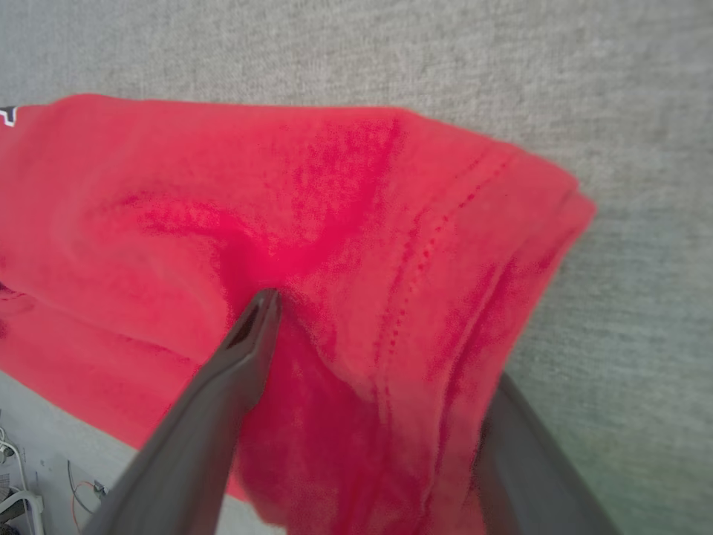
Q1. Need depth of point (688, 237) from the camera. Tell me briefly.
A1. Point (688, 237) lies at roughly 0.073 meters from the camera.

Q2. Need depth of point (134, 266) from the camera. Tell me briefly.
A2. Point (134, 266) lies at roughly 0.137 meters from the camera.

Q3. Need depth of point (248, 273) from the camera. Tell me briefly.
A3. Point (248, 273) lies at roughly 0.117 meters from the camera.

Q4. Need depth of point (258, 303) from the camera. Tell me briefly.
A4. Point (258, 303) lies at roughly 0.100 meters from the camera.

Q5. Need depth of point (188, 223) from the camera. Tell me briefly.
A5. Point (188, 223) lies at roughly 0.123 meters from the camera.

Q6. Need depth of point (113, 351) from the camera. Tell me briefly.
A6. Point (113, 351) lies at roughly 0.157 meters from the camera.

